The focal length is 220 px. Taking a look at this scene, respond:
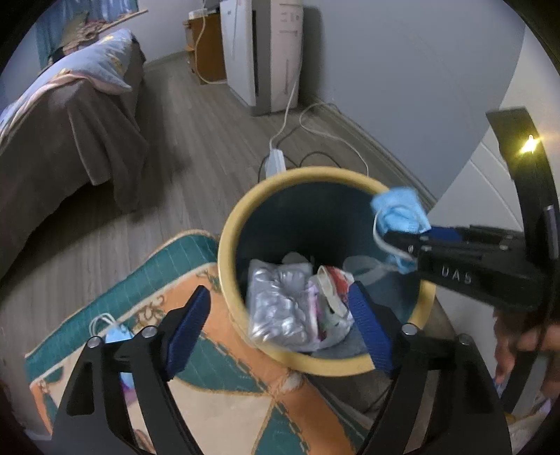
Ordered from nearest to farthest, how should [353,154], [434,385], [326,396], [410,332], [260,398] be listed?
[410,332] < [260,398] < [326,396] < [434,385] < [353,154]

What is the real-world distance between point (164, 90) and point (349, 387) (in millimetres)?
1801

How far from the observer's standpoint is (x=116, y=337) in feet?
0.57

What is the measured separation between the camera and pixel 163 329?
0.237ft

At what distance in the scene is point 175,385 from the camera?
0.17 meters

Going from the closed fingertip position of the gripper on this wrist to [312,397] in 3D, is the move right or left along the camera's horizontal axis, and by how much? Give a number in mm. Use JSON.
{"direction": "right", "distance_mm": 32}

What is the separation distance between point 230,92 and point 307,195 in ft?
3.41

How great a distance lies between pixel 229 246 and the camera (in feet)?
0.73

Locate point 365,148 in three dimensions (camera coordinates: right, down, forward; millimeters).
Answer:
(306, -300, 698)

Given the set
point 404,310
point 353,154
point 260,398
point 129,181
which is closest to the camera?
point 260,398

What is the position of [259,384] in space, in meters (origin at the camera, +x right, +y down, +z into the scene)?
(-0.021, 0.151, 0.173)

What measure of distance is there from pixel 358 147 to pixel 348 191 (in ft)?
1.73

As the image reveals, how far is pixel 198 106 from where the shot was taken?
2.999 ft

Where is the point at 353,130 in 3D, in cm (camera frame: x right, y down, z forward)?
(27.1, -37.7, 71.2)

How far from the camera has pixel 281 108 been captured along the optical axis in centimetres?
85.3

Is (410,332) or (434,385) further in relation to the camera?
(434,385)

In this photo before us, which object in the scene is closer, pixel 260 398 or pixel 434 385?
pixel 260 398

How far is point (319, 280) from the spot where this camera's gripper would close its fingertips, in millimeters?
256

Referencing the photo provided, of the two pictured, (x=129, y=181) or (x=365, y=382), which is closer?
(x=365, y=382)

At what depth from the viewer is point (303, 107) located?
34.73 inches

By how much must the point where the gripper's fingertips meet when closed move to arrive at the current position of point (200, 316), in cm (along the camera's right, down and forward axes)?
(-4.0, 0.7, -3.4)

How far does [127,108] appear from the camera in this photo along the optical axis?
0.55 m

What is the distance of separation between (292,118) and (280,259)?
0.67 metres

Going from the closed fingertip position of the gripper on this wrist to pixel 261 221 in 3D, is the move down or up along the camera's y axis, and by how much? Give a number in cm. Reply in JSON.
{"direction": "up", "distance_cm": 4.7}

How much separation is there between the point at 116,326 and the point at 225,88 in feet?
4.22

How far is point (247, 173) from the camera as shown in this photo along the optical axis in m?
0.65

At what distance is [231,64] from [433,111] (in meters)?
0.87
